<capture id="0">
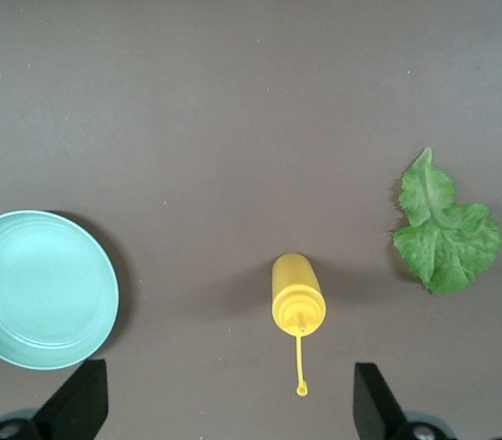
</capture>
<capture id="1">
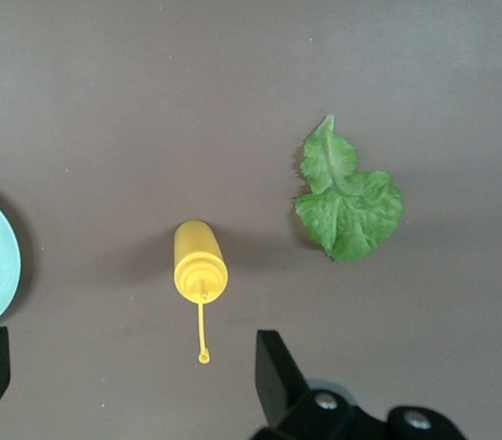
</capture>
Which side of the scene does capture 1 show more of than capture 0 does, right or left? right
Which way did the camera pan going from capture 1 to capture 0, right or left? left
